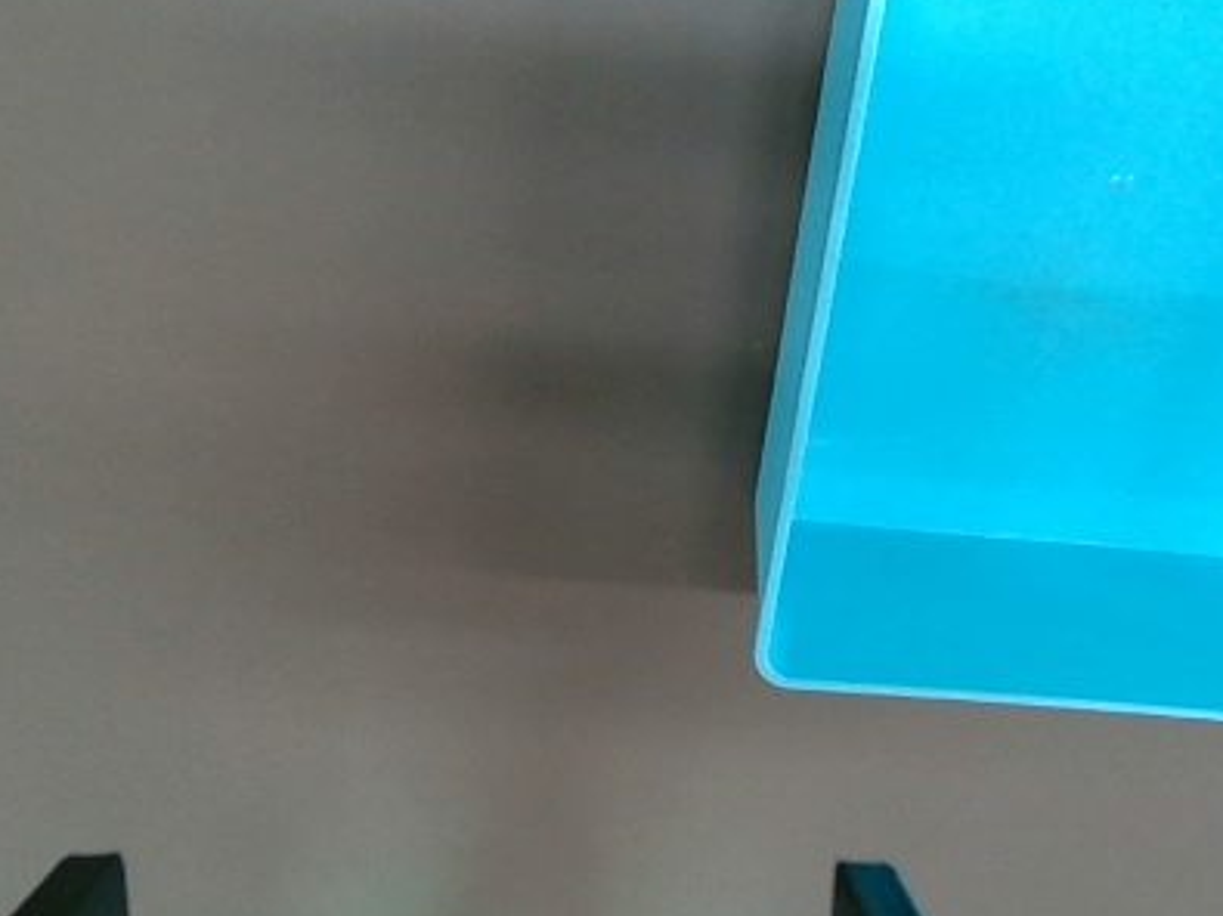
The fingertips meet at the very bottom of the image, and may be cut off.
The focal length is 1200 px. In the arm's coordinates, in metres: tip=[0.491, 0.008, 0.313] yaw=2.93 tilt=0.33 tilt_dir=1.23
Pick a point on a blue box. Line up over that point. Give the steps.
Blue box: at (1165, 403)
Spot straight below the gripper: (567, 251)
Offset right in the image ≈ 0.233 m
Offset up in the image ≈ -0.060 m
Image right, in the arm's axes = (cos(yaw), sin(yaw)) = (cos(2.93), sin(2.93)) = (-0.978, 0.210)
Image up, in the arm's axes = (-sin(yaw), cos(yaw)) = (-0.210, -0.978)
Move = offset right × image right + offset up × image up = 0.233 × (-0.978, 0.210) + (-0.060) × (-0.210, -0.978) = (-0.215, 0.108) m
Target = tip + move = (0.491, 0.008) + (-0.215, 0.108) = (0.276, 0.116) m
Distance to move = √((-0.215)² + 0.108²) = 0.241 m
Lined up already (within 0.02 m)? 0.241 ≥ 0.02, so no
